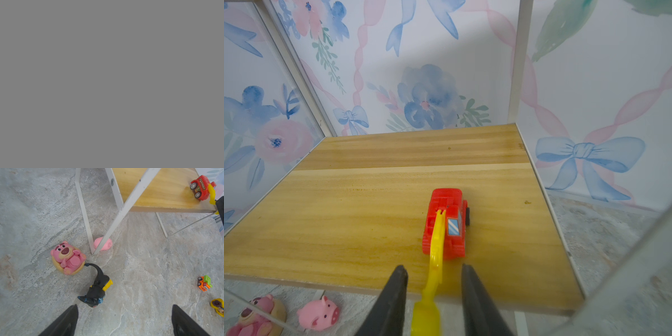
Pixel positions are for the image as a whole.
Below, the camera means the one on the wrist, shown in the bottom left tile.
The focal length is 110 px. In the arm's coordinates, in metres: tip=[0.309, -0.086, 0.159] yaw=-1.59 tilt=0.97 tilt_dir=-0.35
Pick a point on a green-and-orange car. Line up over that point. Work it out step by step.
Green-and-orange car: at (204, 283)
Spot straight below the gripper: (94, 306)
Error right in the image ≈ 0.389 m
Error up in the image ≈ 0.061 m
Image right, in the arm's axes = (cos(yaw), sin(yaw)) = (cos(-1.59), sin(-1.59)) = (-0.019, -1.000)
Image up, in the arm's axes = (-sin(yaw), cos(yaw)) = (1.000, -0.019)
Move = error right · image right + error up · image up = 0.389 · (-0.019, -1.000) + 0.061 · (1.000, -0.019) = (0.054, -0.390) m
Goal = tip + move = (0.309, -0.086) + (0.054, -0.390) = (0.363, -0.476) m
Distance to move = √(0.054² + (-0.390)²) = 0.394 m
Lined up before the move (within 0.02 m)? 0.394 ≥ 0.02, so no
